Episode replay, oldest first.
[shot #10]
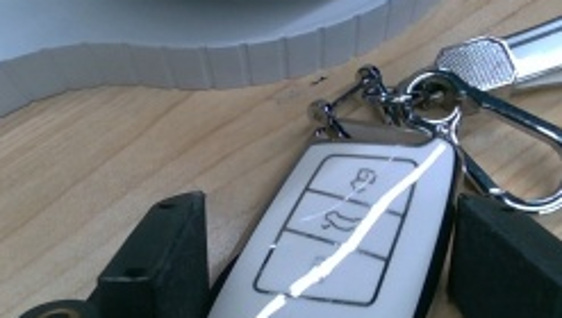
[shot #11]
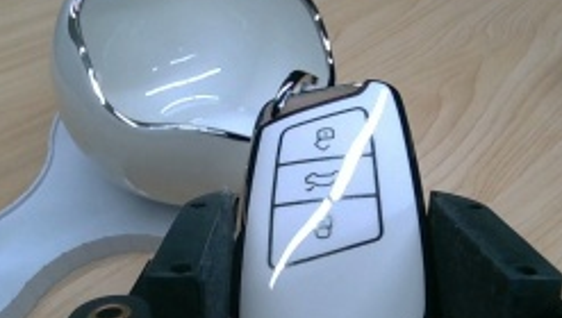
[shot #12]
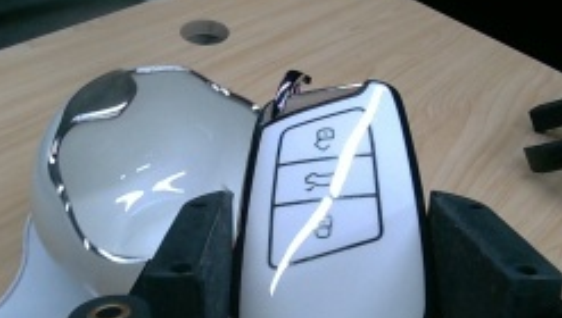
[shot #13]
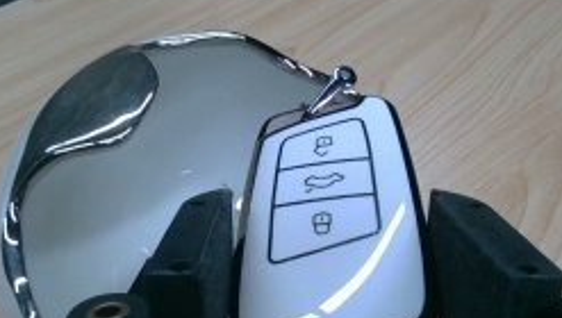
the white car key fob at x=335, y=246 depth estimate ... 9.9 centimetres.
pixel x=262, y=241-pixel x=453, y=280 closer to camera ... Pixel x=453, y=280.
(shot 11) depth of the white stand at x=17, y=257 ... 23.2 centimetres.
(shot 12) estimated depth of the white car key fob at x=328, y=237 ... 10.5 centimetres.
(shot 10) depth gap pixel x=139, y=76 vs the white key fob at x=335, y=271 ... 4.3 centimetres.
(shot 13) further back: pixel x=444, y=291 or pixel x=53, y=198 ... Pixel x=53, y=198.
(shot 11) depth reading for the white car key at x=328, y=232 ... 10.6 centimetres.
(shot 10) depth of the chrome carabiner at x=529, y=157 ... 12.2 centimetres.
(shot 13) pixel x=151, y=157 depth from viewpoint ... 18.3 centimetres.
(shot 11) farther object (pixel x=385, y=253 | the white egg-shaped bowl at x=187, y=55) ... The white egg-shaped bowl at x=187, y=55.
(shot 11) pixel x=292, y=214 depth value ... 11.5 centimetres.
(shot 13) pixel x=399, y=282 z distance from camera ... 9.1 centimetres.
